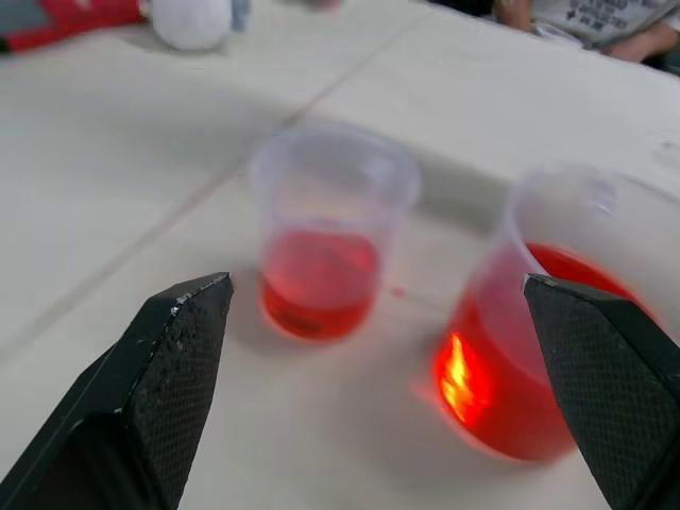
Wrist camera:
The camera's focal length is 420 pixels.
**Question:** Tell me the distance between the camera and the surface at x=347, y=343. (in inches) Format: JSON
**Answer:** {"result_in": 9.0}

**Question:** please estimate depth for the surface at x=207, y=306
(in inches) Format: JSON
**Answer:** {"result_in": 3.4}

**Question:** I need to know which is nearer the camera, the surface at x=326, y=312 or the surface at x=636, y=432. Format: JSON
**Answer:** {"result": "surface at x=636, y=432"}

**Question:** Depth reading at the surface at x=611, y=219 in inches? Format: JSON
**Answer:** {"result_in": 7.2}

**Question:** Quick one: depth of the surface at x=31, y=19 in inches? Format: JSON
**Answer:** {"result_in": 15.2}

